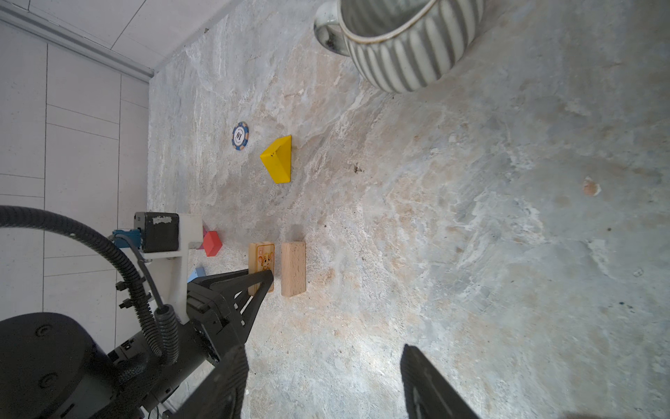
In the real scene, pixel (381,235) and the round chip located at (240,135) are separated by 273 mm, point to point.
Measured from the camera, pixel (393,117) is 233 mm away.
From the viewpoint of this photo, pixel (526,208) is 175 mm away.
Straight-line distance, pixel (152,64) to pixel (526,208): 815 mm.
The round chip located at (240,135) appears at a camera distance of 372 mm.
The camera's distance to pixel (152,64) comes out to 601 mm.
Relative to the camera, pixel (488,104) sits at a depth of 188 mm.
From the viewpoint of this photo, pixel (174,371) is 195 mm away.
